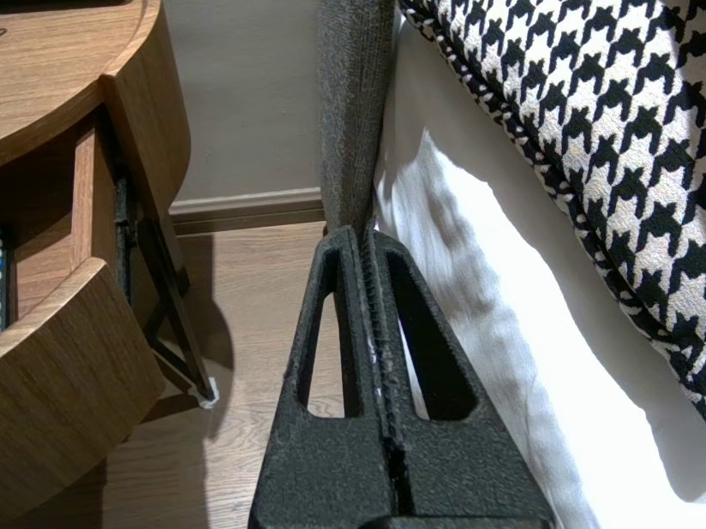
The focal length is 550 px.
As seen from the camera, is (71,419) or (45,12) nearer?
(71,419)

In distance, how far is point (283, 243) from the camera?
106.8cm

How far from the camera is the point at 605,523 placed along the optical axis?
0.865 ft

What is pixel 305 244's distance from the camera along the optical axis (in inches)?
42.10

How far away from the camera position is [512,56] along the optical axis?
292 millimetres

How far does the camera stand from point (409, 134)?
0.449 metres

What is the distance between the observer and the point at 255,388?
0.854m

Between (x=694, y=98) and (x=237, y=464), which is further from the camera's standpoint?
(x=237, y=464)

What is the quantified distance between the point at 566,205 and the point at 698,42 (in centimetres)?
8.5

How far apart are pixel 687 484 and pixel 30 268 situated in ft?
1.401

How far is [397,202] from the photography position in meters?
0.499

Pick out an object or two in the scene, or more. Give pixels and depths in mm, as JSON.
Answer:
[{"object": "bed", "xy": [517, 365], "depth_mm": 308}]

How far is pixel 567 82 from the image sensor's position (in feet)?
0.875

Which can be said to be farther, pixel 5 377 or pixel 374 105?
pixel 374 105

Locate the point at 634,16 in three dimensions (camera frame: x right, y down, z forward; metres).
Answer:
(0.129, -0.114, 0.265)

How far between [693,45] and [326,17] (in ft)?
1.173

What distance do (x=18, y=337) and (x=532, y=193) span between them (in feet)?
0.918

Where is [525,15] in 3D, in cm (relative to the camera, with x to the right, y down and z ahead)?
(8.9, -12.9, 29.4)
